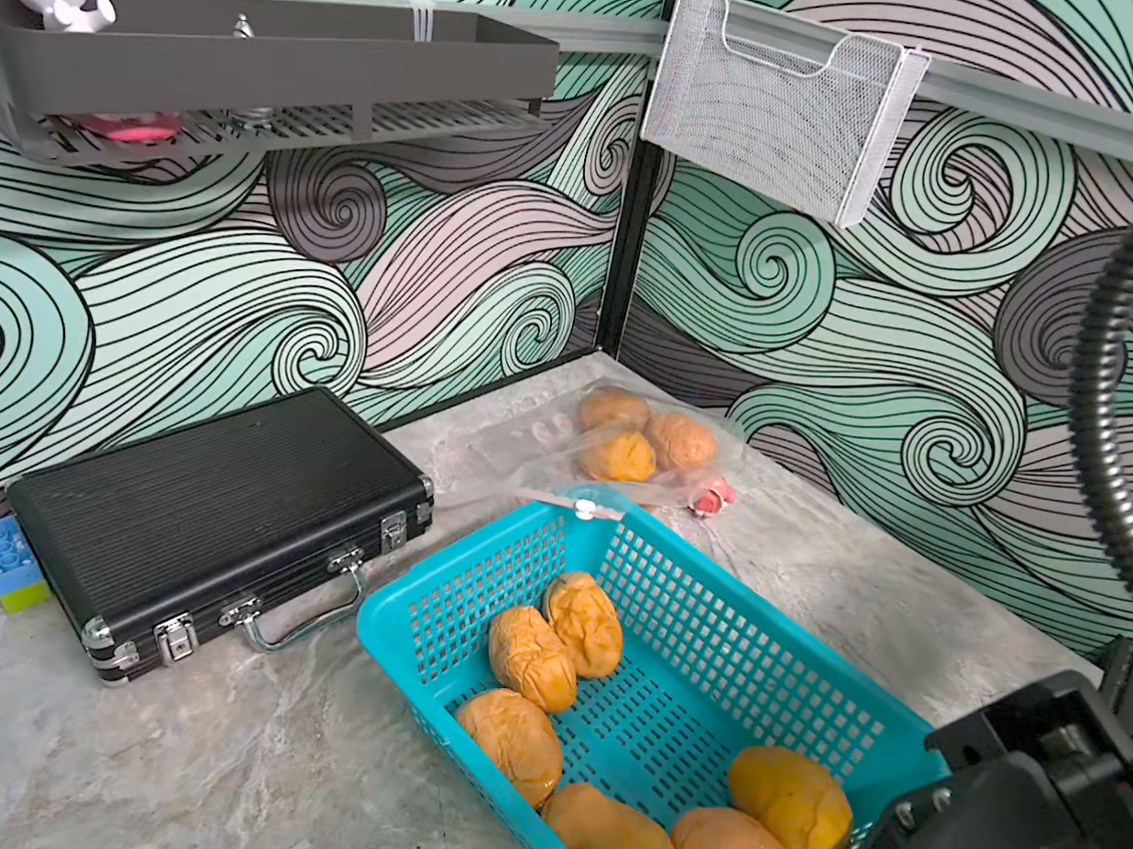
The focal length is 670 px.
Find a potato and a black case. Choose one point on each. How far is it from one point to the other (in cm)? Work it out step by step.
Potato: at (784, 789), depth: about 46.2 cm
Black case: at (183, 531), depth: about 54.7 cm
Offset across the image: about 48.6 cm
Depth offset = 54.7 - 46.2 = 8.5 cm
Total distance = sqrt(offset across the image^2 + depth offset^2) = sqrt(48.6^2 + 8.5^2) = 49.3 cm
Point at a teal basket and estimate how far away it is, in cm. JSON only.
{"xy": [724, 681], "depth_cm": 55.4}
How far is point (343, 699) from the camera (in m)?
0.53
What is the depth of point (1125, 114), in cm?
56.4
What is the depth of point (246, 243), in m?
0.61
